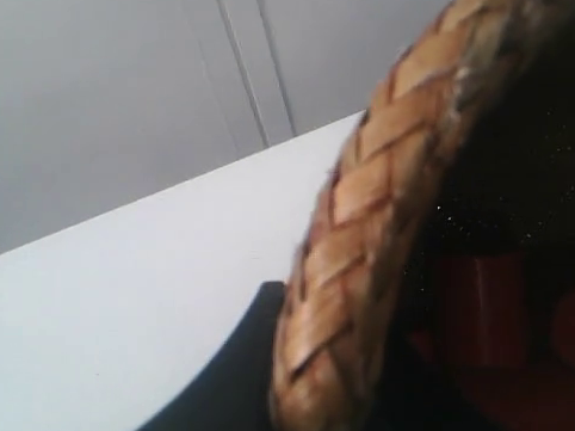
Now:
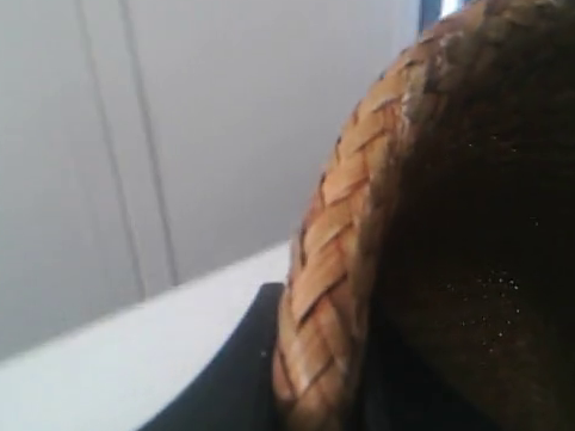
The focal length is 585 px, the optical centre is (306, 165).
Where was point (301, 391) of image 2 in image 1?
moved
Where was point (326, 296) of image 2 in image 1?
moved
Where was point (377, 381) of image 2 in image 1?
on the gripper
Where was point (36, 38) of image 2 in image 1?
out of view
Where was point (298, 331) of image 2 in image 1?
moved
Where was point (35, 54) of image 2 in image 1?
out of view
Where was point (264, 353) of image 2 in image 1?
on the gripper
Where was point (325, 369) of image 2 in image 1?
moved
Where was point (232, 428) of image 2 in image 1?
on the gripper
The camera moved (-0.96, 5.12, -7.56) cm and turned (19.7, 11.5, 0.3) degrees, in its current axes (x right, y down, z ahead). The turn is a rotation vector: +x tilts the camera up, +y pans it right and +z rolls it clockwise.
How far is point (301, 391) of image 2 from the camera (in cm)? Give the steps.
Match in image 1: it moved, so can't triangulate
Estimated depth ≈ 7.4 cm
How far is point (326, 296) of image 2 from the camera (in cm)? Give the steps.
Match in image 1: it moved, so can't triangulate
Estimated depth ≈ 7.6 cm
